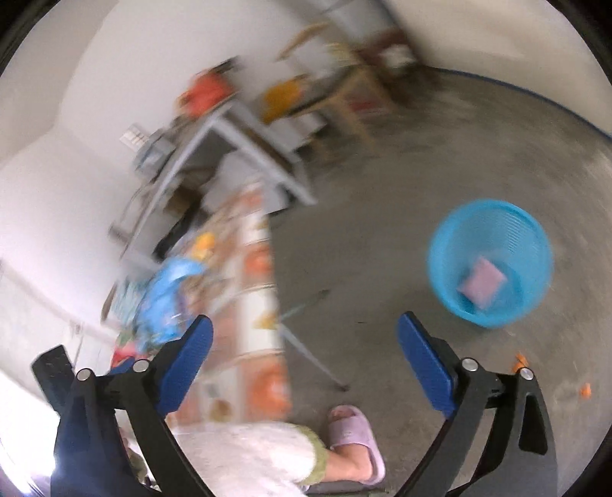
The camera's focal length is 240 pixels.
Q: For my depth test, please say which of the surface at column 150, row 259 and the surface at column 205, row 96 is the farther object.
A: The surface at column 150, row 259
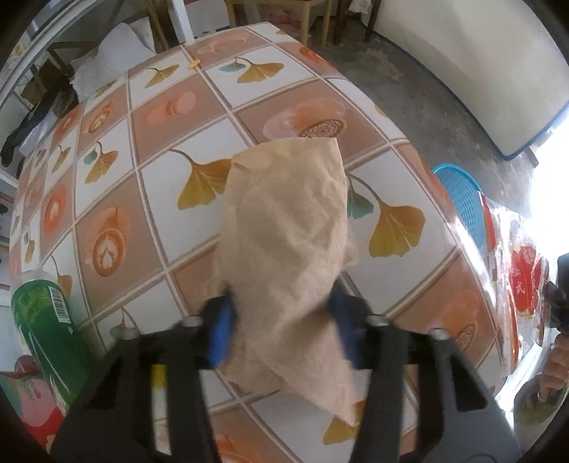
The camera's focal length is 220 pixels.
Q: For my depth test, please say which of the surface at column 414, row 61 and the surface at column 377, row 341 is the farther object.
A: The surface at column 414, row 61
